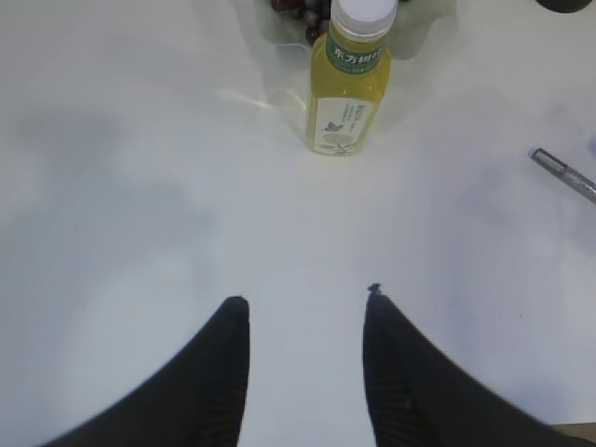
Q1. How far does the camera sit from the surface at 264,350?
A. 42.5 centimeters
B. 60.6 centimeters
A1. A.

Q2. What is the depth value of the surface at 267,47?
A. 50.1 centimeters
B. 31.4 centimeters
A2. A.

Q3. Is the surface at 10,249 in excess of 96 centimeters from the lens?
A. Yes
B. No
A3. B.

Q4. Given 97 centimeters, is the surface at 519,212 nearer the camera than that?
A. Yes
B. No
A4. A.

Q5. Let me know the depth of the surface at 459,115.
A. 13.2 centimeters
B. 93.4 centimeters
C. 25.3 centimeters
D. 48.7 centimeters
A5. D.

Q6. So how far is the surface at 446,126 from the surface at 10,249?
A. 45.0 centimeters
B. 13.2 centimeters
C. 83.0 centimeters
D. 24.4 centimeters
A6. A.

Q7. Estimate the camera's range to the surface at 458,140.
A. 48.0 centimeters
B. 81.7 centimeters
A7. A.

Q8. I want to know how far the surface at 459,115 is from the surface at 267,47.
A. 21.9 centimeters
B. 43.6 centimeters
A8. A.

